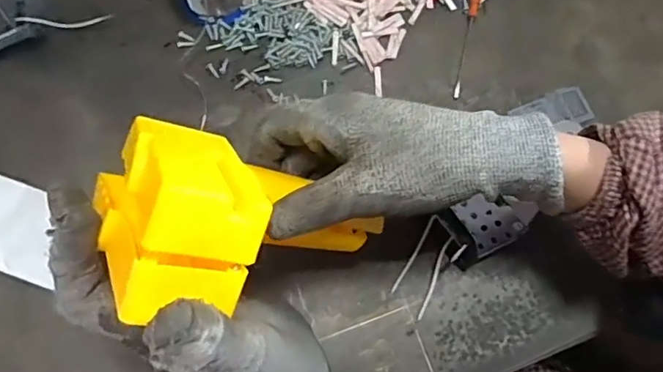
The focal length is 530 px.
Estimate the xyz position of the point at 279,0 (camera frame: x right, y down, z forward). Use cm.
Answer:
(-4.2, -15.7, 44.5)

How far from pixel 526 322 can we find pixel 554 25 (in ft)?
0.817

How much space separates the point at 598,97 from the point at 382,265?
22.6 cm

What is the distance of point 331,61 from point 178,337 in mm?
293

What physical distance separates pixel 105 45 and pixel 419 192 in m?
0.324

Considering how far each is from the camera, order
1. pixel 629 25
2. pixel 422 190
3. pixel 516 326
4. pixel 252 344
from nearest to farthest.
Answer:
pixel 252 344
pixel 422 190
pixel 516 326
pixel 629 25

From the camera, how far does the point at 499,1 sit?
1.442 ft

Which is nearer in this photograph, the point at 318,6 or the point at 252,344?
the point at 252,344

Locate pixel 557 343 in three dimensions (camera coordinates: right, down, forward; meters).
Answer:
(0.157, 0.109, 0.355)

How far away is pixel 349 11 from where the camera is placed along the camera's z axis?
0.437 meters

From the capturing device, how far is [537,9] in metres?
0.436

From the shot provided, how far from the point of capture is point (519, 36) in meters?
0.427

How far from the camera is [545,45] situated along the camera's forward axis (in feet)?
1.387

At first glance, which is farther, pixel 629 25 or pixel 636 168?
pixel 629 25

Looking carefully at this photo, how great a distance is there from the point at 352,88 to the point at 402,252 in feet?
0.456

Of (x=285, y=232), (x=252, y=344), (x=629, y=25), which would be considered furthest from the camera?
(x=629, y=25)

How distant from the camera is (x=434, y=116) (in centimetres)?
26.0

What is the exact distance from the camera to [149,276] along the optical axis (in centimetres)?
20.6

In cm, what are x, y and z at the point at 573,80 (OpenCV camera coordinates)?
(20.2, -8.7, 41.4)

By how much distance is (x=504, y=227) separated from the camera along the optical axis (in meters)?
0.360

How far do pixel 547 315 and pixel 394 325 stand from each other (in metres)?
0.109

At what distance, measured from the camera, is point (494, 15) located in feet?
1.427

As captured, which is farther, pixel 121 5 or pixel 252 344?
pixel 121 5
